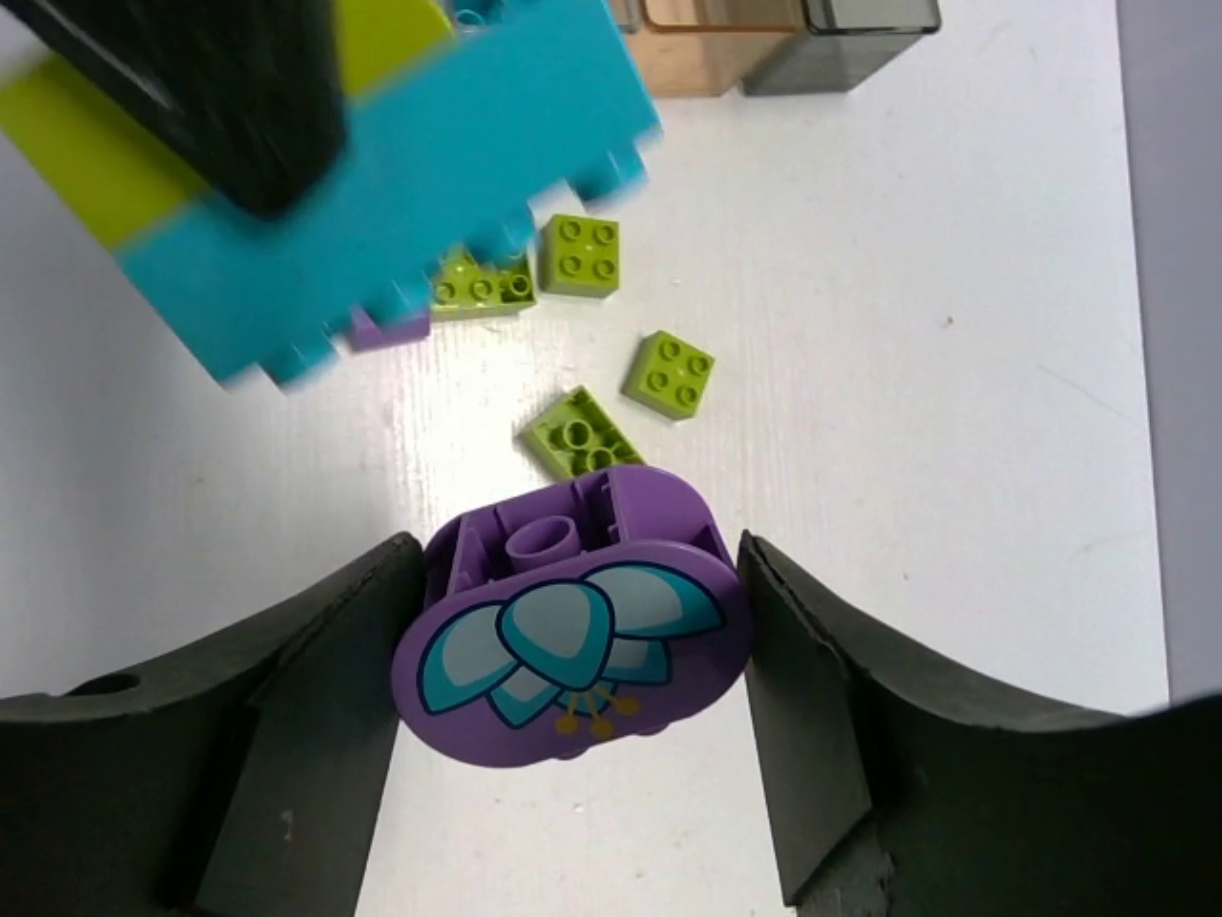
### If a ripple spread out evenly in all directions from the camera, which object would it pass second, the teal-blue lego at (256,295) or the lime-green lego at (669,377)?
the lime-green lego

### Tracing a straight line with your finger from the teal-blue lego at (256,295) toward the lime-green lego at (669,377), do you move right or left?
right

### If tape were laid horizontally from the left edge of the picture, which would it reach only using more tape, the lime-green lego at (669,377) or the teal-blue lego at (256,295)?
the lime-green lego

